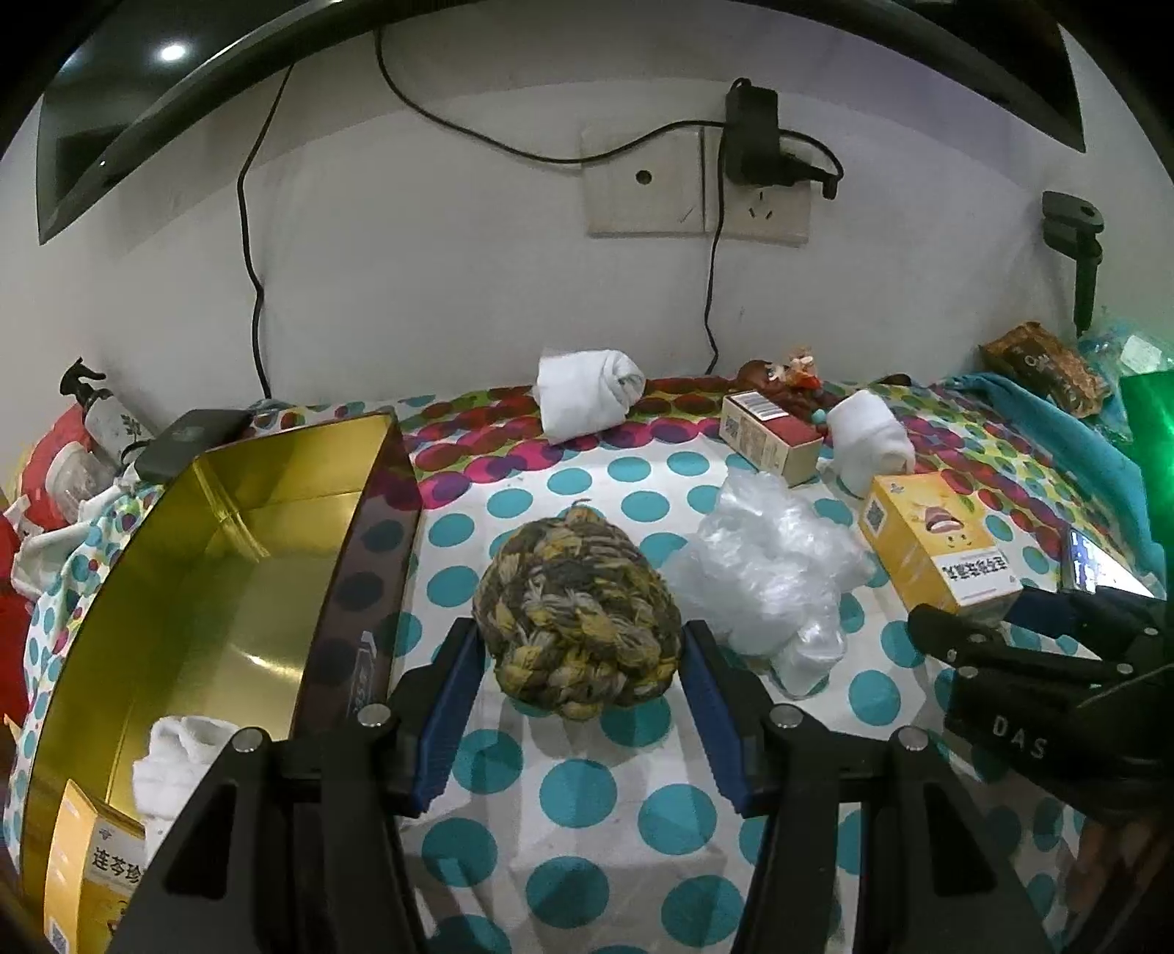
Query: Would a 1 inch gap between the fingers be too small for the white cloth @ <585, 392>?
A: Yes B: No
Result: A
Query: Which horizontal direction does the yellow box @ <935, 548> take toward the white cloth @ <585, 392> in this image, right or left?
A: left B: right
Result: A
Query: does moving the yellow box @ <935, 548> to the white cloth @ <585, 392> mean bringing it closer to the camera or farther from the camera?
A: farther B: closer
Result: A
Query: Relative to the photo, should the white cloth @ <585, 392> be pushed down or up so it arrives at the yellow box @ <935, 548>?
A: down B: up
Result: A
